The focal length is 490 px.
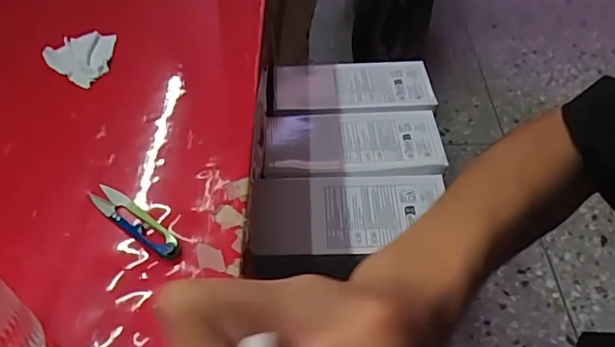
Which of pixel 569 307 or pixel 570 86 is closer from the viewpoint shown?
pixel 569 307

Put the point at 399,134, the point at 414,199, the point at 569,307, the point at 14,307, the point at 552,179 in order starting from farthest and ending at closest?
the point at 569,307
the point at 399,134
the point at 414,199
the point at 552,179
the point at 14,307

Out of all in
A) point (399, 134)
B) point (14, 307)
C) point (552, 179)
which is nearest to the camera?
point (14, 307)

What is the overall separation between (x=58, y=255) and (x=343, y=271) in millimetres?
324

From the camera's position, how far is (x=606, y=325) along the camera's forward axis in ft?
3.327

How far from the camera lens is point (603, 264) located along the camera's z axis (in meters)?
1.082

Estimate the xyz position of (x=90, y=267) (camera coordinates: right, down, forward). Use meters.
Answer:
(-0.160, 0.069, 0.362)

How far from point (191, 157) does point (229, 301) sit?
0.300 m

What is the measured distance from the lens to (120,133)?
44.6cm

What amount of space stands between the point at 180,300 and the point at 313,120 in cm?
59.8

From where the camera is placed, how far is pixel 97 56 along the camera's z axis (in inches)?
19.41

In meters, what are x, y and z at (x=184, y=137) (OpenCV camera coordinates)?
(-0.110, -0.033, 0.441)

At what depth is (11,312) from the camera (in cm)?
28.2

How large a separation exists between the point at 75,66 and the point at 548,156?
43.5 cm

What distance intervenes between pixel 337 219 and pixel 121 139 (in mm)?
284

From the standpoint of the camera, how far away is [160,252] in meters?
0.362

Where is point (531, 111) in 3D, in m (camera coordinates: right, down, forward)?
(0.637, -0.175, 1.397)

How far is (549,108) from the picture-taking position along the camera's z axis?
54.70 inches

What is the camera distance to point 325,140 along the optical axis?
746mm

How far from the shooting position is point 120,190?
406 mm

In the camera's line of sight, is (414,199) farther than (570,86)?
No

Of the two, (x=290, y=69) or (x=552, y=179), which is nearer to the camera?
(x=552, y=179)

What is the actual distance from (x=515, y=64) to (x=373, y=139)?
97.2cm
